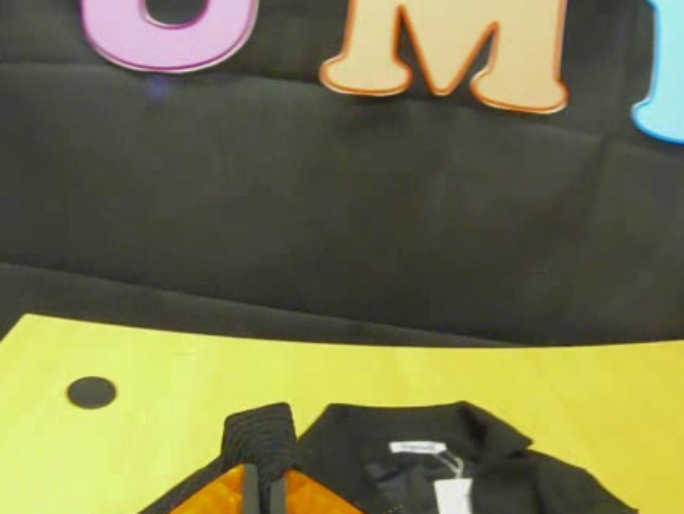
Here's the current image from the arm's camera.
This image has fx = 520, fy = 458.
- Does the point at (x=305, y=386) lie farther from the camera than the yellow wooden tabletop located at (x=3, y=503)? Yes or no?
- yes
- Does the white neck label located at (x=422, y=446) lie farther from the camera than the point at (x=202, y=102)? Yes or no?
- no
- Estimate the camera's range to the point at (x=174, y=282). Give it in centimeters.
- 69.3 cm
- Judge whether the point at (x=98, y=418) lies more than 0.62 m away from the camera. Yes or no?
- no
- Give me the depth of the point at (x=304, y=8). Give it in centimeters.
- 53.2 cm
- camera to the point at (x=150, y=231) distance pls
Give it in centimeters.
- 65.6 cm
